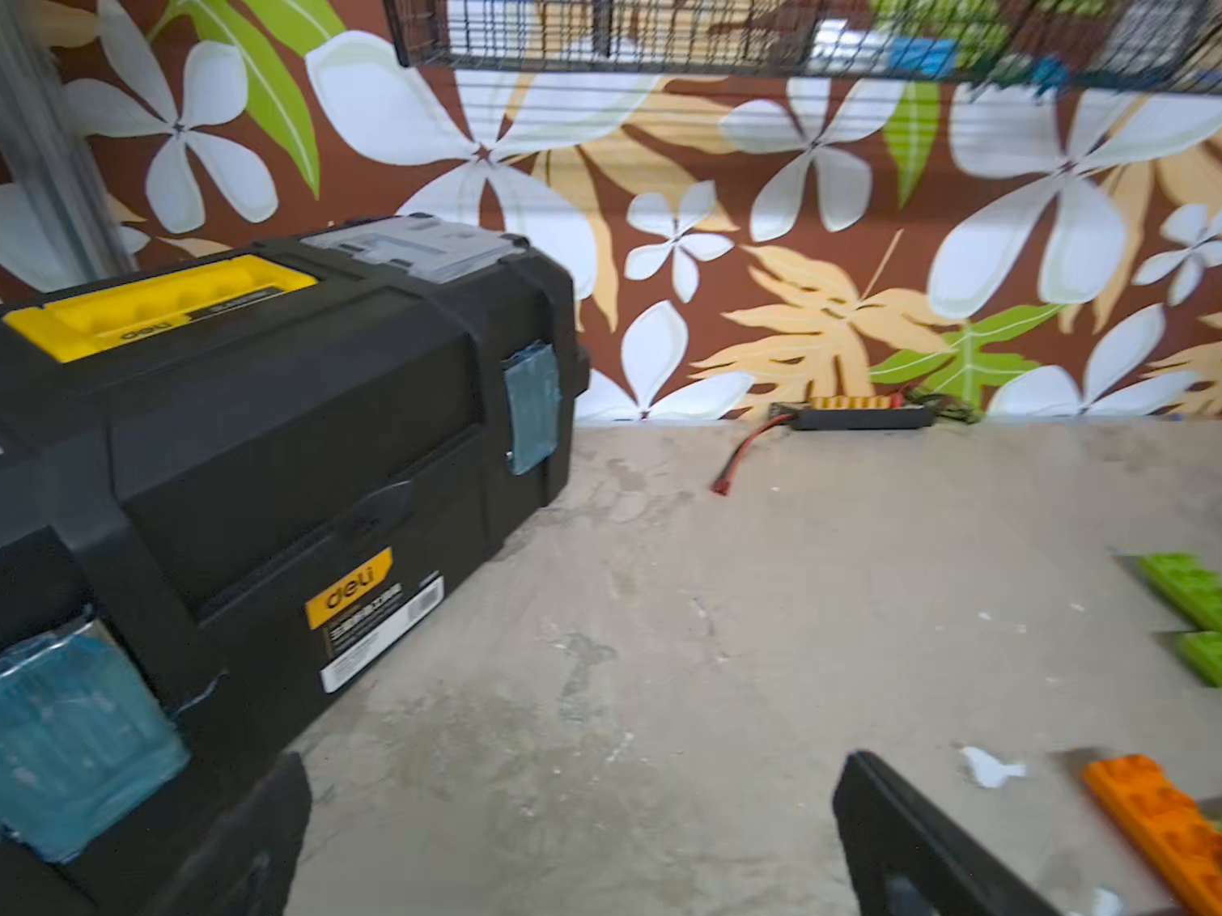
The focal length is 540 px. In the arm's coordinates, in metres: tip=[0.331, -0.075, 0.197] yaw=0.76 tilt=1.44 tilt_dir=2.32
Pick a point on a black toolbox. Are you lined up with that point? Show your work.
Black toolbox: at (231, 421)
Spot straight below the gripper: below the image
Error right in the image ≈ -0.130 m
Error up in the image ≈ 0.129 m
Image right, in the arm's axes = (cos(yaw), sin(yaw)) = (cos(0.76), sin(0.76)) = (0.725, 0.689)
Image up, in the arm's axes = (-sin(yaw), cos(yaw)) = (-0.689, 0.725)
Move = error right × image right + error up × image up = -0.130 × (0.725, 0.689) + 0.129 × (-0.689, 0.725) = (-0.183, 0.004) m
Target = tip + move = (0.331, -0.075) + (-0.183, 0.004) = (0.148, -0.071) m
Distance to move = √((-0.183)² + 0.004²) = 0.183 m
Lined up (within 0.02 m)? 0.183 ≥ 0.02, so no
